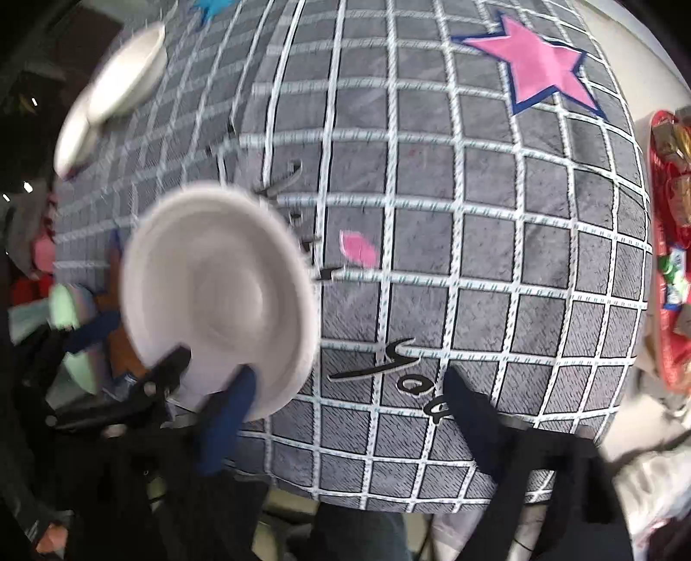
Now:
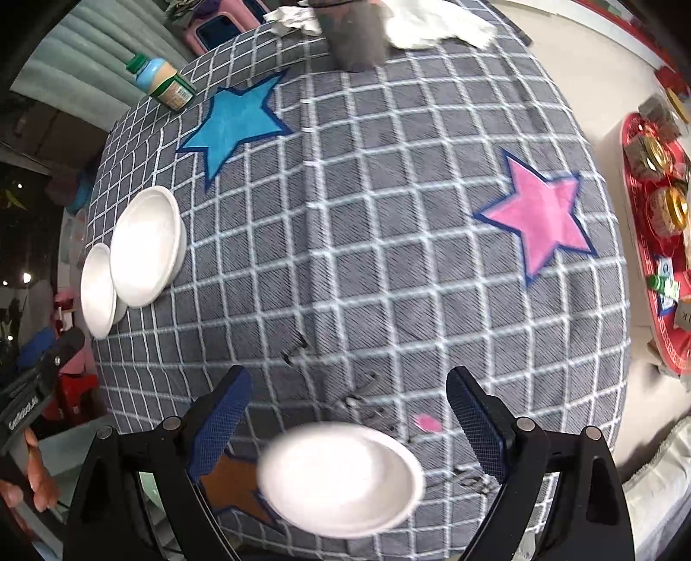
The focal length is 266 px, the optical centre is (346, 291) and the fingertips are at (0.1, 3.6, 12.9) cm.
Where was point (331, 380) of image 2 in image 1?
[244, 169]
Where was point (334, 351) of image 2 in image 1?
[257, 132]
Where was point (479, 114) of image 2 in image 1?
out of view
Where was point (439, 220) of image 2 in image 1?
[410, 33]
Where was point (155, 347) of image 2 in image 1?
[104, 175]
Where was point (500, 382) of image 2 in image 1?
[475, 211]
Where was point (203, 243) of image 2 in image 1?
[177, 67]
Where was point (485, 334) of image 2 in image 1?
[454, 139]
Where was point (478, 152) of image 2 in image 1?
[467, 4]
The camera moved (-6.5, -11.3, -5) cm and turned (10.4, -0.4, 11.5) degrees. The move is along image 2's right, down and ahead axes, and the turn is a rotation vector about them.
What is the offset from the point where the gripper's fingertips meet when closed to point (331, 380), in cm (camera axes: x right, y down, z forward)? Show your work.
Same point in image 1: (244, 169)
Lens distortion: too large to triangulate
Depth by eye ≈ 21.8 cm
Right of the camera ≈ -1.3 cm
Down from the camera ≈ 7.6 cm
Offset = (right, down, depth) − fingertips = (-1.3, 7.6, 21.8) − (0.1, 3.6, 12.9) = (-1.4, 4.0, 8.9) cm
Is that point where the fingertips would close? no
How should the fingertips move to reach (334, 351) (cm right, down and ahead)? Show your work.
Same point in image 1: (257, 132)
Lens distortion: too large to triangulate
Depth by eye ≈ 21.7 cm
Right of the camera = (x − centre x) × depth / focal length = (334 − 346) × 21.7 / 266 = -1.0 cm
Down from the camera = (y − centre y) × depth / focal length = (351 − 291) × 21.7 / 266 = 4.9 cm
Offset = (right, down, depth) − fingertips = (-1.0, 4.9, 21.7) − (0.1, 3.6, 12.9) = (-1.1, 1.3, 8.8) cm
Is that point where the fingertips would close? no
